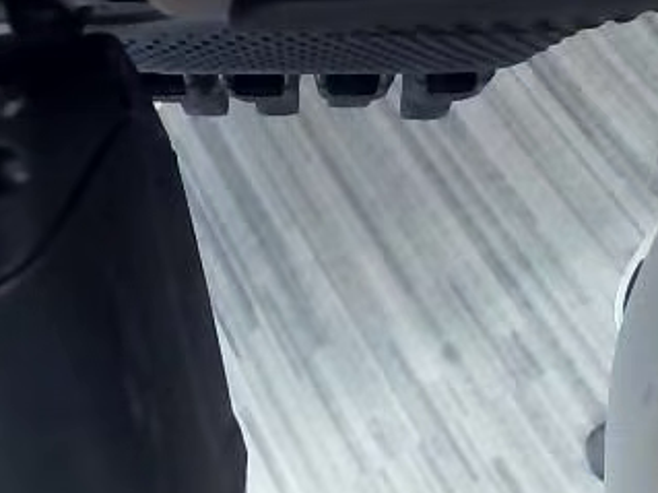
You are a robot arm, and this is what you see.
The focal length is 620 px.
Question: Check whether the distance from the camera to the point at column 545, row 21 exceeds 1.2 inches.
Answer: yes

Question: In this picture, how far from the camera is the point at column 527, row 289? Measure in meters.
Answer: 0.708 meters

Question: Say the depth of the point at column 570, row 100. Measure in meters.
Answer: 0.684 meters

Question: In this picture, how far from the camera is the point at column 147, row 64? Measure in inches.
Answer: 3.6 inches

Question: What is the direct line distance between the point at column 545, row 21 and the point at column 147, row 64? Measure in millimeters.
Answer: 55 millimeters

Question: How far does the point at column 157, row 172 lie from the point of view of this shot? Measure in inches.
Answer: 2.5 inches

